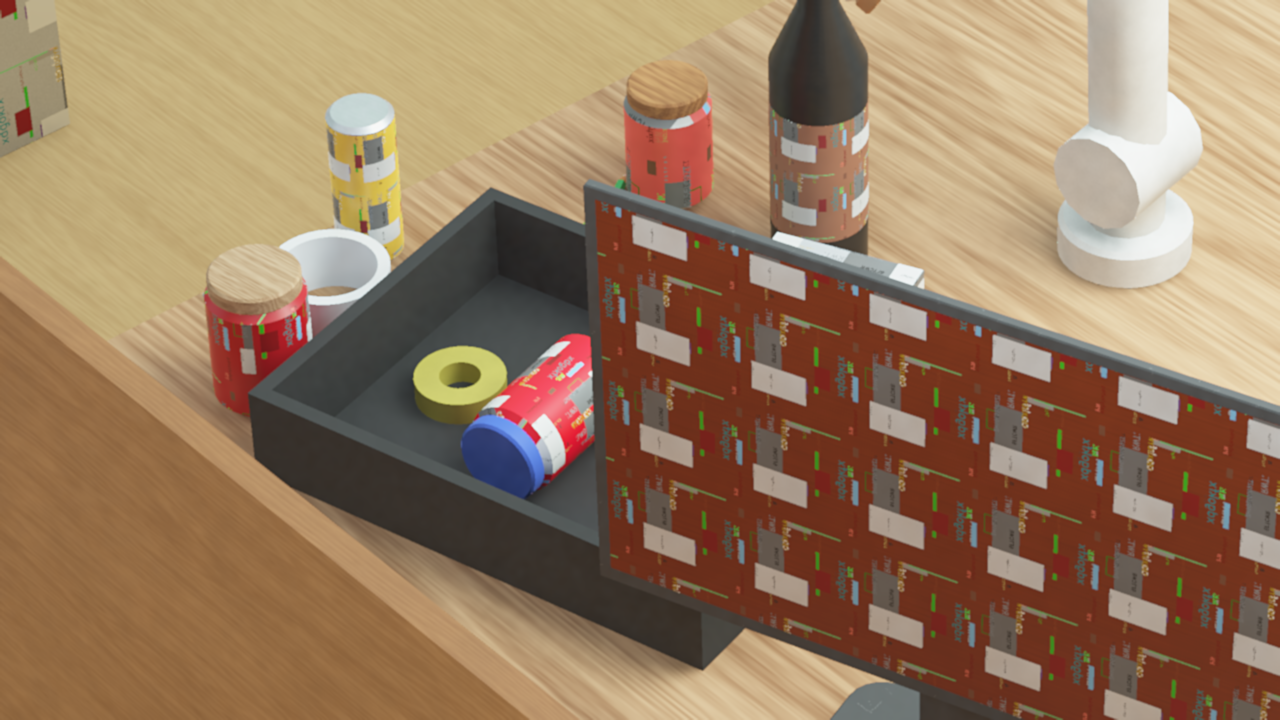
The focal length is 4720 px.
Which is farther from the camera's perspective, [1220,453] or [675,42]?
[675,42]

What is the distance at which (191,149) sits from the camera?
16.419 ft

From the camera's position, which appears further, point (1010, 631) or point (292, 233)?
point (292, 233)

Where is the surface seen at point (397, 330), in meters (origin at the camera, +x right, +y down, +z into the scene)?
(-0.183, -0.022, 3.565)

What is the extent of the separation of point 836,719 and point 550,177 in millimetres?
682

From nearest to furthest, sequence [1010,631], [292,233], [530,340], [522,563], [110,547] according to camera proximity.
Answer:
1. [110,547]
2. [1010,631]
3. [522,563]
4. [530,340]
5. [292,233]

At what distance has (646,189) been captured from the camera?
3.712 meters

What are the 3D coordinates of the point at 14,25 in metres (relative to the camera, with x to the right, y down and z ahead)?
(-0.652, -0.349, 4.921)

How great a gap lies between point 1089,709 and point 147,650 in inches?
24.36

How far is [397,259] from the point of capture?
3687 millimetres

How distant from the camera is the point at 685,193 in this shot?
3.711 m

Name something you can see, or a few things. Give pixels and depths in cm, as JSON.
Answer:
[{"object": "jar", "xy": [535, 422], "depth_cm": 341.4}]

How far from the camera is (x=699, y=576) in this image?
3183mm

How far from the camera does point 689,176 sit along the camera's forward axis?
3702mm

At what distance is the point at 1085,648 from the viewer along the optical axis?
3.028m

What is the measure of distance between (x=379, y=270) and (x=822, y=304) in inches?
27.43

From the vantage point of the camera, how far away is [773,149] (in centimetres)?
359.5

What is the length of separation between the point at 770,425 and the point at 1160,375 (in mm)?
309
